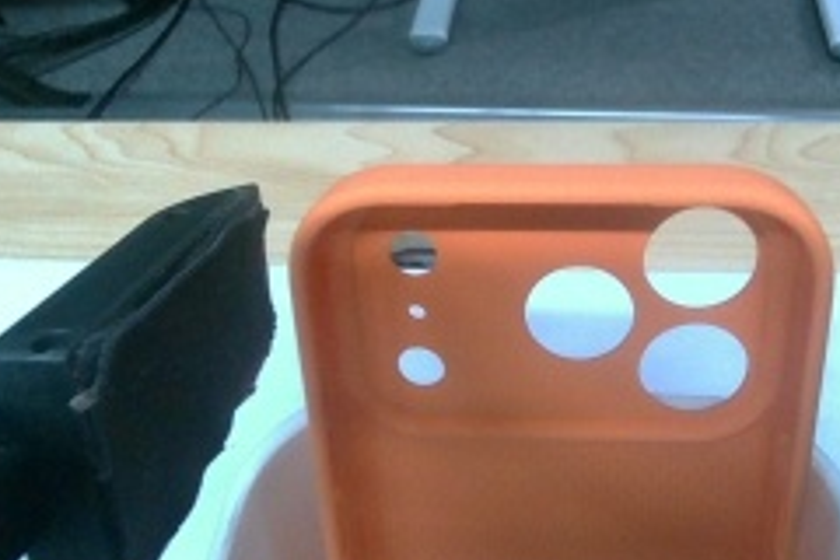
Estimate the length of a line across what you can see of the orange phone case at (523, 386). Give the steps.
Physical size ~ 7.4 cm
Edges: (306, 386), (817, 386)
Apparent size = 817 - 306 = 511 px
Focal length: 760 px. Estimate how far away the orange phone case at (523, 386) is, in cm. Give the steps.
Distance from the camera = focal length * physical size / apparent size = 760 * 7.4 / 511 = 11.0 cm
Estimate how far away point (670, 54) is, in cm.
139.7
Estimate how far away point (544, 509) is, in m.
0.128
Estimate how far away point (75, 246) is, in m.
0.307
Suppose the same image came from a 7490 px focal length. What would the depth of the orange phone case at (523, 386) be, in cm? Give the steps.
Distance from the camera = focal length * physical size / apparent size = 7490 * 7.4 / 511 = 108.5 cm
